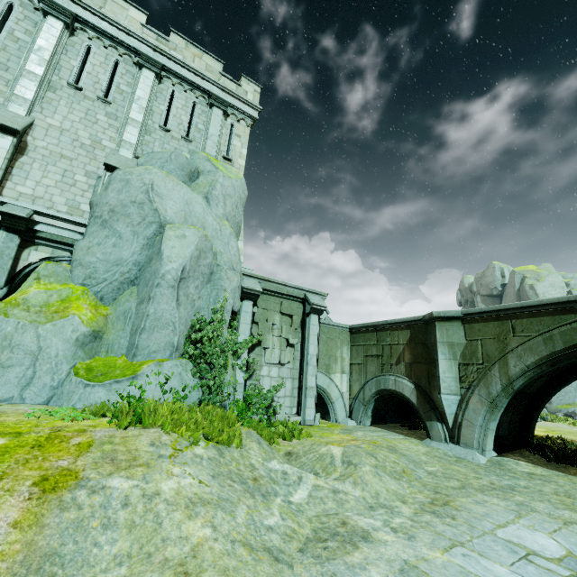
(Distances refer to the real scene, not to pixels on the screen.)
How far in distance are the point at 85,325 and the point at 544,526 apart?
1056 cm

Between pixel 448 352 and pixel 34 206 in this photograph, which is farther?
pixel 448 352

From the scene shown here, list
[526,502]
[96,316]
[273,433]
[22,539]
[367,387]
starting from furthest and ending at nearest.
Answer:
[367,387] > [273,433] > [96,316] > [526,502] > [22,539]

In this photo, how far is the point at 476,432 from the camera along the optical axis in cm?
959

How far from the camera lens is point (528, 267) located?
3884 cm

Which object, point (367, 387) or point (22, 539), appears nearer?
point (22, 539)

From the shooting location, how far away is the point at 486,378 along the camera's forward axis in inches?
381

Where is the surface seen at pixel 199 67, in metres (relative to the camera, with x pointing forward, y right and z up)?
(13.90, -4.28, 10.66)

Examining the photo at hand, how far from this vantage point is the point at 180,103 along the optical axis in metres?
13.2

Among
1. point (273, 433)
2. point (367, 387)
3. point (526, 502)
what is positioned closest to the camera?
point (526, 502)

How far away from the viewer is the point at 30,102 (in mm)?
9758

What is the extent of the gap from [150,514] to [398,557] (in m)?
3.28

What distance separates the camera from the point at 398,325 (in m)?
13.1

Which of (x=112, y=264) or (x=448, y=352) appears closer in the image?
(x=112, y=264)

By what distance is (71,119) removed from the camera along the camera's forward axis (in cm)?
1048

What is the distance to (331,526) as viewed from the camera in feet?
14.9

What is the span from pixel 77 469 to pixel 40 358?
460 cm

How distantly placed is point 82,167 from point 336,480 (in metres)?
12.5

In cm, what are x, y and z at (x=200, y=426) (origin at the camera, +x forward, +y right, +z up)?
(519, -158, -249)

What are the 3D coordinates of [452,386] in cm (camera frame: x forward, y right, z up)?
(1048, 595, -355)

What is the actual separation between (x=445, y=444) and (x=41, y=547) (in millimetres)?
11355

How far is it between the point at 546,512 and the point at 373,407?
8.06 meters

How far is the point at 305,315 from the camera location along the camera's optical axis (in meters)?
13.6
